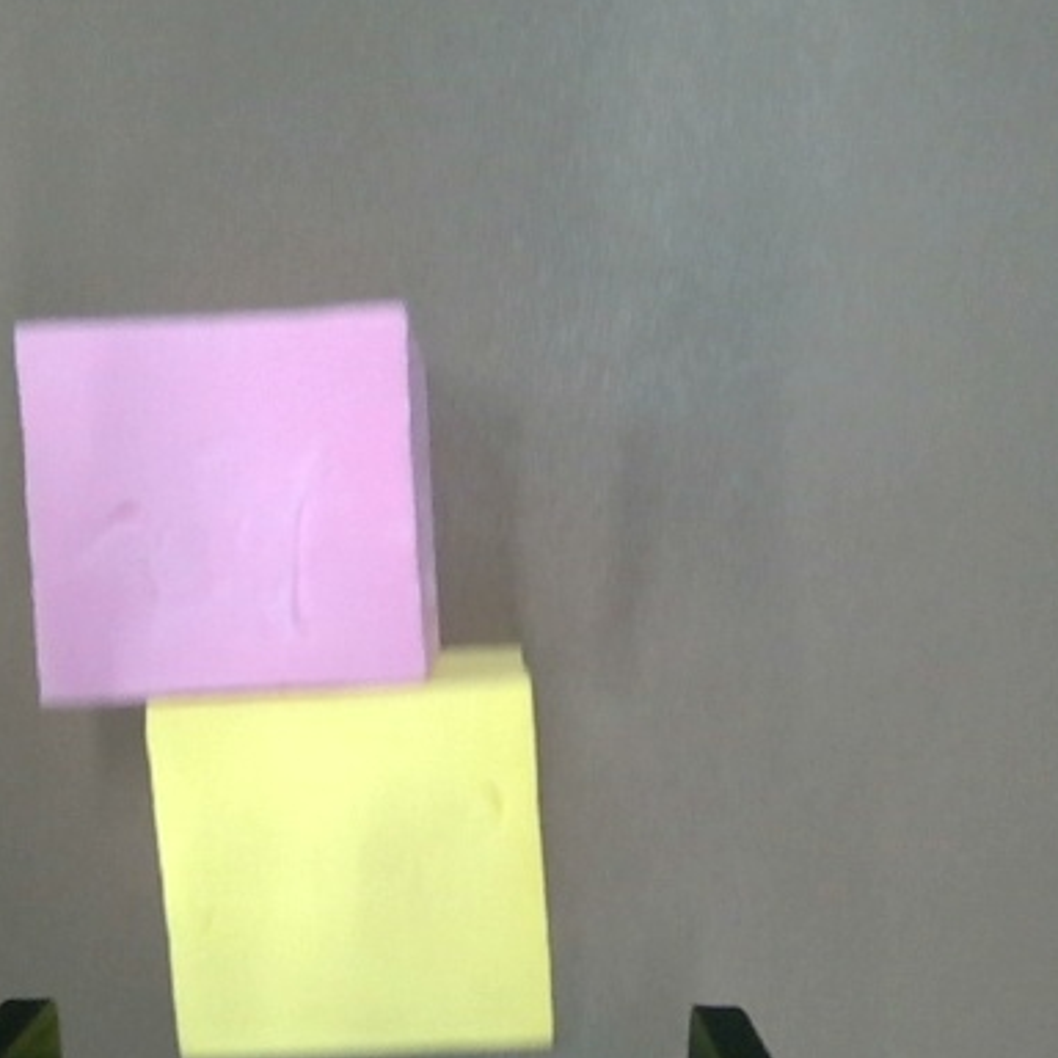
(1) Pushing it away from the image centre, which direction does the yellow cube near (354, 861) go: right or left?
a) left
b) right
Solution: a
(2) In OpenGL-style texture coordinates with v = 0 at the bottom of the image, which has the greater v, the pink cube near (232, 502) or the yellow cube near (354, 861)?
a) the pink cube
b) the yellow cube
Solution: a
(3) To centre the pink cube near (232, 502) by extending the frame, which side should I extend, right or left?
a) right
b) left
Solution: b
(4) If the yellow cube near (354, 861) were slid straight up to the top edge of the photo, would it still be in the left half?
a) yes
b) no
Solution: a
